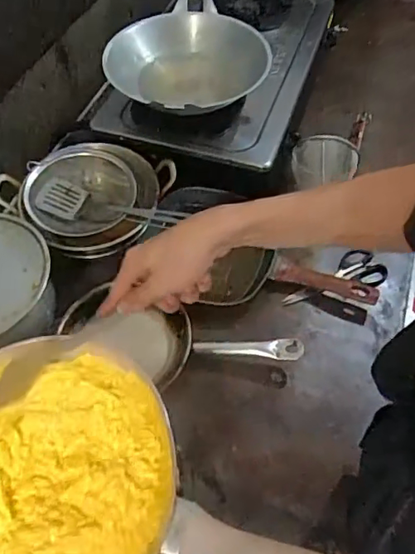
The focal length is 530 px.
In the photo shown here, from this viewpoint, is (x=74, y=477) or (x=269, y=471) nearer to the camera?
(x=74, y=477)

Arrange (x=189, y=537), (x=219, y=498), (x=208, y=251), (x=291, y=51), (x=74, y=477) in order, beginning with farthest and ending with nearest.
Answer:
(x=291, y=51), (x=219, y=498), (x=74, y=477), (x=189, y=537), (x=208, y=251)

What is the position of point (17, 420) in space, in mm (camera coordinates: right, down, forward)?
(-226, 167, 663)

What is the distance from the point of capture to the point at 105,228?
0.916 m

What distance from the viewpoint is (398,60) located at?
1305 millimetres

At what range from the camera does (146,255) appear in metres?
0.509

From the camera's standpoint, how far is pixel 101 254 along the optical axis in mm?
911

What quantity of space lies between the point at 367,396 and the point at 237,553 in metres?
0.374

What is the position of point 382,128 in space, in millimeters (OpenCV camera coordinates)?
(417, -353, 1234)

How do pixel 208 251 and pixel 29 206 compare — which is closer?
pixel 208 251

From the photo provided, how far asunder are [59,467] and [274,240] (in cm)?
37.6

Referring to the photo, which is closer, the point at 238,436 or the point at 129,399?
the point at 129,399

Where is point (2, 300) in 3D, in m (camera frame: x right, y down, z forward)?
(-0.305, 0.033, 0.802)

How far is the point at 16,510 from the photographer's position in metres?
0.624

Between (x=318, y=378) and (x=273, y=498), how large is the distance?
0.189 metres

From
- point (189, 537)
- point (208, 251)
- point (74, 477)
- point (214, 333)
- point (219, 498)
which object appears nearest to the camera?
point (208, 251)

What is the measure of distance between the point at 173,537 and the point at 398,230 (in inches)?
14.70

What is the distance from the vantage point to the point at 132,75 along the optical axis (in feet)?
3.232

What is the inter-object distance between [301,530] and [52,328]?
0.473 m

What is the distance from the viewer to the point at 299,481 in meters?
0.779

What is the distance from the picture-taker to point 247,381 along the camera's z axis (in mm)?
851

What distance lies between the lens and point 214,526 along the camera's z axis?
1.857ft

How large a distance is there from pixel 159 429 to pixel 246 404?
0.710 ft
